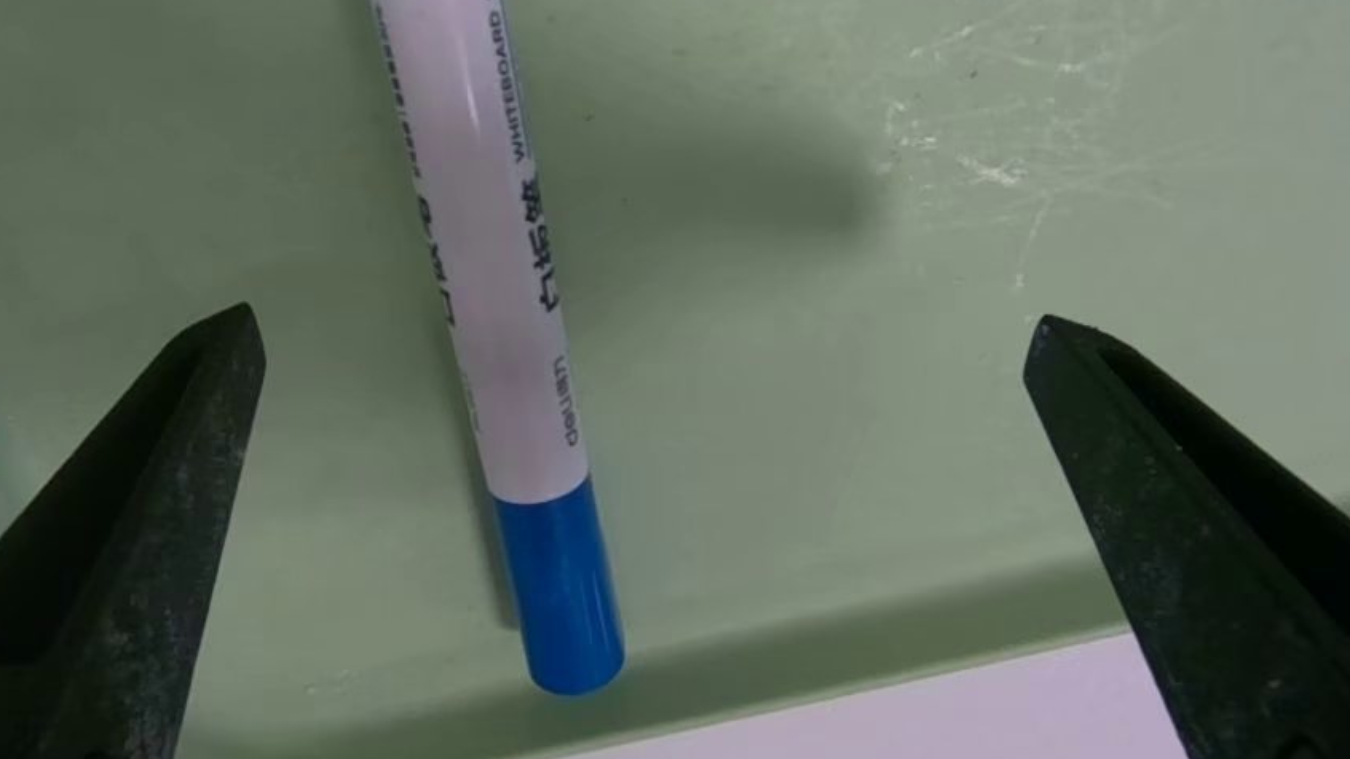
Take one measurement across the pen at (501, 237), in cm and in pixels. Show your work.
Actual span ≈ 1.5 cm
Edge pixels: (432, 253), (546, 228)
Span in pixels = √((546 − 432)² + (253 − 228)²) = 117 px
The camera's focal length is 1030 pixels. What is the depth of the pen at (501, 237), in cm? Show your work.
Distance from the camera = focal length × actual span / span in pixels = 1030 × 1.5 / 117 = 13.2 cm
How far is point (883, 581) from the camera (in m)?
0.180
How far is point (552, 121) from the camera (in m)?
0.142
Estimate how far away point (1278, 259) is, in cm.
15.8
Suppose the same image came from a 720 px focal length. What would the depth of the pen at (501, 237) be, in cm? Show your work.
Distance from the camera = focal length × actual span / span in pixels = 720 × 1.5 / 117 = 9.2 cm
